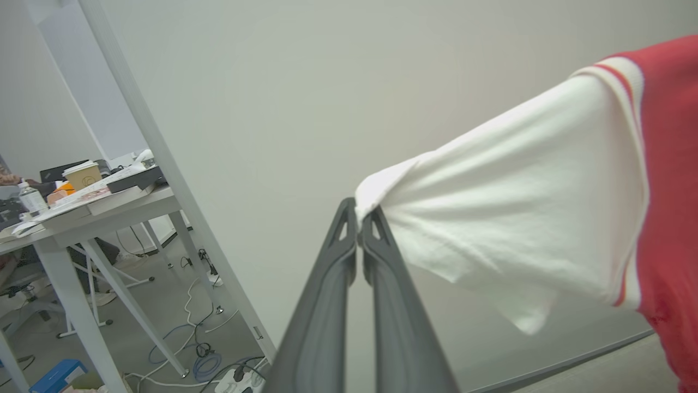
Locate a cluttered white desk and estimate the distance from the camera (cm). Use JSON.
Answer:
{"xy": [98, 202], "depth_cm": 51.8}

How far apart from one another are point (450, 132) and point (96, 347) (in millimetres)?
1022

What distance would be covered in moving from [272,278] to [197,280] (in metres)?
1.656

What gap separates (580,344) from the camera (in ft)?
1.694

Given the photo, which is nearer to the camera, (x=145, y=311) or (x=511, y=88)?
(x=511, y=88)

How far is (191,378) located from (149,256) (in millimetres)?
1895

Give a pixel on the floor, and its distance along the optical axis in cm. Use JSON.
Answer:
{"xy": [169, 300], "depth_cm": 165.5}

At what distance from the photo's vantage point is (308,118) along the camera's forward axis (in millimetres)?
384

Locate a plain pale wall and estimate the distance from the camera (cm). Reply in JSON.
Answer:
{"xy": [328, 81], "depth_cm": 36.8}

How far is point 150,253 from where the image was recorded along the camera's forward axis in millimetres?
2448

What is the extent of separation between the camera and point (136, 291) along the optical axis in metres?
1.896

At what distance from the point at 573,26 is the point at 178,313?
194.8 centimetres

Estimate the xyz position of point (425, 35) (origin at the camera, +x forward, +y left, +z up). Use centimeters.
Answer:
(35.4, -10.3, 20.5)

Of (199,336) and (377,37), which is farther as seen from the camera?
(199,336)

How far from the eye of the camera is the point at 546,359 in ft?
1.722

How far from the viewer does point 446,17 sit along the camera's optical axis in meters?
0.351

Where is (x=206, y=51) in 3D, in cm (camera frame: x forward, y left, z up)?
(35.3, 19.1, 18.4)

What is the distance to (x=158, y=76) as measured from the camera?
36.4 cm

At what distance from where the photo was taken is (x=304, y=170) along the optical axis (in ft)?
1.341

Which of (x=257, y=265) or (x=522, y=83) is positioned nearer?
(x=522, y=83)
